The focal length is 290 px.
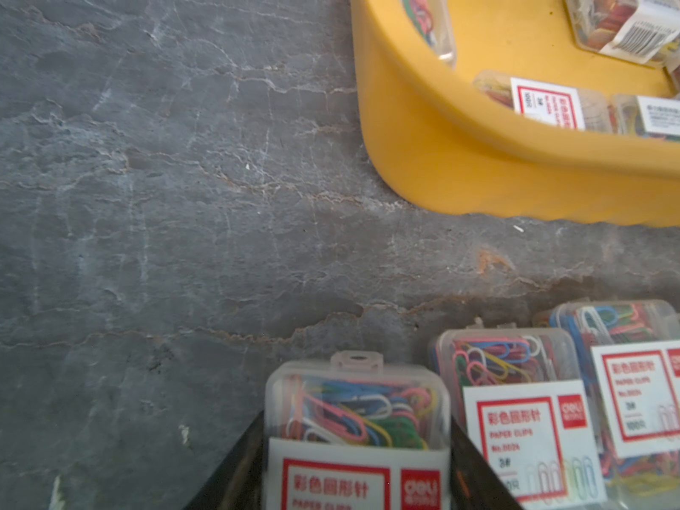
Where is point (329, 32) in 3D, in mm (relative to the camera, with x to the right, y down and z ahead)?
(-6, -115, 160)

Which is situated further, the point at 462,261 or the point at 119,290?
the point at 462,261

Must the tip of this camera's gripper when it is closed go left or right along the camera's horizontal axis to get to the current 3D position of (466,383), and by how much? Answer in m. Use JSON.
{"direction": "right", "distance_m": 0.038}

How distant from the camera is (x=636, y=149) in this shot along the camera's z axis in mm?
68

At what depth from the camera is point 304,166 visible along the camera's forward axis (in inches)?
5.36

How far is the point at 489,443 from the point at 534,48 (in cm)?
20.8

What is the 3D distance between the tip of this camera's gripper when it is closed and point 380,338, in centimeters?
3.3

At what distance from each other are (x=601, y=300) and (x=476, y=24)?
0.538ft

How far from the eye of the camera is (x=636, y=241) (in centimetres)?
15.1

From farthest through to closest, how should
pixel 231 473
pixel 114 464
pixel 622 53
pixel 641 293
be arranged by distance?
1. pixel 622 53
2. pixel 641 293
3. pixel 114 464
4. pixel 231 473

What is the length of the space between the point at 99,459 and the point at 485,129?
0.150 m

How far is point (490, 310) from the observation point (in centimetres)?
13.0

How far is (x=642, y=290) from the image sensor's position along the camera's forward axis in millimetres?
143

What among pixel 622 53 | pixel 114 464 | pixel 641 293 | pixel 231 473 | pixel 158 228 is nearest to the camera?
pixel 231 473

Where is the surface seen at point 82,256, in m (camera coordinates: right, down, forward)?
(-0.098, 0.001, 0.114)

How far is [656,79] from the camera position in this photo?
0.178m

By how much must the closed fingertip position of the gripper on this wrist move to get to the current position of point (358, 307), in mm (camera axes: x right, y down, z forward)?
(3, -30, 28)

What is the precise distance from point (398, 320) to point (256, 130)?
0.348 ft

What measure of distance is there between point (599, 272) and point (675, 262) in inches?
2.11

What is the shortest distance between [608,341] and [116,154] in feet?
0.693

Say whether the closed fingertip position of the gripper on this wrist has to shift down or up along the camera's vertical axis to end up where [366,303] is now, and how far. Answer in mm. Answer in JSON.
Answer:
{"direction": "up", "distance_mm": 32}

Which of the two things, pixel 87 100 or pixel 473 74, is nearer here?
pixel 87 100

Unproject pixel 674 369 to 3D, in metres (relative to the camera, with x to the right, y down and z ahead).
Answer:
(0.129, 0.041, 0.103)

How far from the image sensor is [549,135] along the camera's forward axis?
0.066 meters

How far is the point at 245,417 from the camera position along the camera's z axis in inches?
4.19

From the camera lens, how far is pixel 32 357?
10.4 centimetres

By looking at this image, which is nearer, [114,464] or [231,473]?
[231,473]
